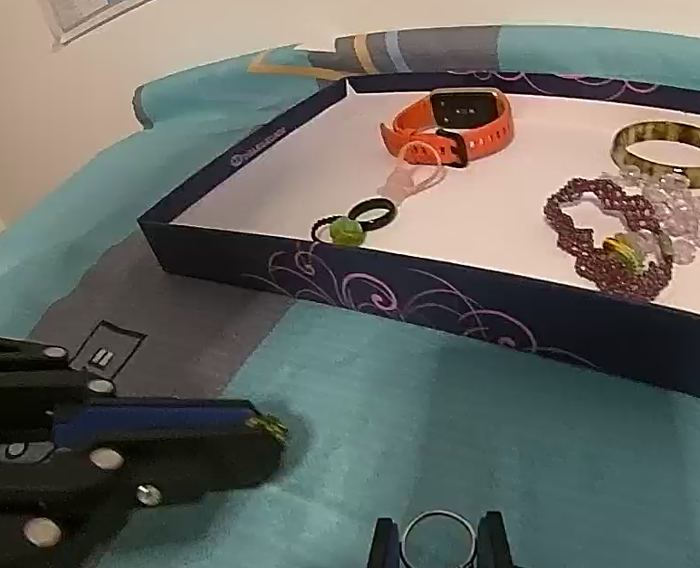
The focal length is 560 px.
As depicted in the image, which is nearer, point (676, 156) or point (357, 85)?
point (676, 156)

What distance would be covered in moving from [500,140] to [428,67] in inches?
6.05

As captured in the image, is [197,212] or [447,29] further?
[447,29]

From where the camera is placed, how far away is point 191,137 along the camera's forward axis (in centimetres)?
47.9

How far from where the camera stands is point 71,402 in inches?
5.56

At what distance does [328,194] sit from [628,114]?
0.552ft

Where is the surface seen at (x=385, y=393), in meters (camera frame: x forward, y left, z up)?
(0.172, -0.011, -0.035)

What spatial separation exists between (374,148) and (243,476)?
0.228 m

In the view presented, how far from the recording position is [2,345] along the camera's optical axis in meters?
0.153

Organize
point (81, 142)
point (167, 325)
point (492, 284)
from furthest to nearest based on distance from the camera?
point (81, 142), point (167, 325), point (492, 284)

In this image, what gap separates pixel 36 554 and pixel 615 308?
148 mm

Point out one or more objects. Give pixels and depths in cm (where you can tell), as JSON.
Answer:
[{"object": "orange watch", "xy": [452, 121]}, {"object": "green bead", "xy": [351, 231]}, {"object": "yellow-brown bangle", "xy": [673, 154]}, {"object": "thin silver ring", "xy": [437, 553]}, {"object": "dark blue tray", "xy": [611, 337], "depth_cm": 14.3}, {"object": "purple beaded bracelet", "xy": [601, 234]}]

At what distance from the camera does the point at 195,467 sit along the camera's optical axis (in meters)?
0.129

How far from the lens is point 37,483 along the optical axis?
0.320ft

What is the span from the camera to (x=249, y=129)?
42.4 cm

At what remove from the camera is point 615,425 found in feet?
0.453

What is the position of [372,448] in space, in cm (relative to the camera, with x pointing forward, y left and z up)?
(15.7, -0.6, -4.8)

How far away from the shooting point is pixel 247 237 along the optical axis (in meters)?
0.218
